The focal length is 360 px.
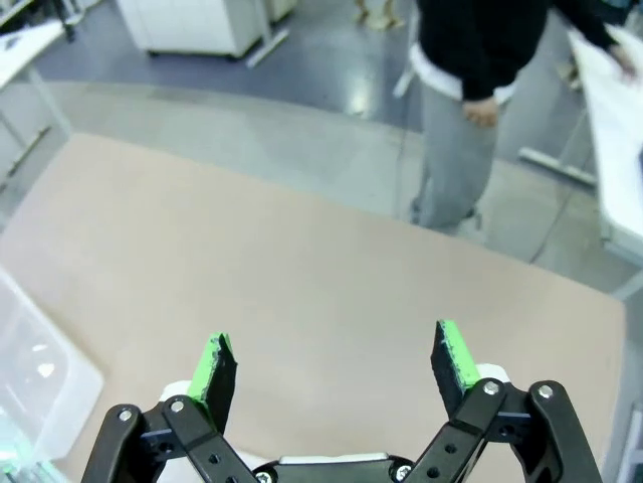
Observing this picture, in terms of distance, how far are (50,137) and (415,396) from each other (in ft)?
9.373

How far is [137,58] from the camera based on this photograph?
95.72 inches

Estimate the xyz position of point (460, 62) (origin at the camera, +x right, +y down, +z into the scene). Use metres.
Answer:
(0.273, -0.367, 0.619)

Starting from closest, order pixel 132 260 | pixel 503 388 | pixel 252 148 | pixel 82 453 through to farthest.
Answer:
pixel 503 388, pixel 82 453, pixel 132 260, pixel 252 148

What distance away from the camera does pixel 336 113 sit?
1.892m

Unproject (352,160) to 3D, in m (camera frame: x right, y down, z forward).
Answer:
(0.145, -0.428, 1.728)

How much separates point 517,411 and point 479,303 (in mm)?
425

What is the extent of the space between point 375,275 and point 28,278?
0.643 metres

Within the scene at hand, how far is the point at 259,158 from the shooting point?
1766 millimetres

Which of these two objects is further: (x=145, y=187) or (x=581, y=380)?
(x=145, y=187)

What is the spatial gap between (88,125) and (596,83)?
275.0 cm

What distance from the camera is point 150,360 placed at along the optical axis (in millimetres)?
463

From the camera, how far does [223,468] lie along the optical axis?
0.240 feet

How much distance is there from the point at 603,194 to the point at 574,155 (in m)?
1.414

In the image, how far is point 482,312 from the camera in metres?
0.471

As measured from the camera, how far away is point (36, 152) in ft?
6.571

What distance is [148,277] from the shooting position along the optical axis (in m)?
0.528

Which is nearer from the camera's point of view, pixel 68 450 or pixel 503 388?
pixel 503 388

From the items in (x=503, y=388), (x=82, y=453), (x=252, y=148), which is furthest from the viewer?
(x=252, y=148)

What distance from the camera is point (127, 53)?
98.71 inches

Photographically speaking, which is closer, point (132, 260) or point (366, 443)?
point (366, 443)

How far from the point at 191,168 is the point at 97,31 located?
12.559ft

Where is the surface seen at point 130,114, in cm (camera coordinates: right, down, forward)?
(-126.3, -88.6, 205.8)
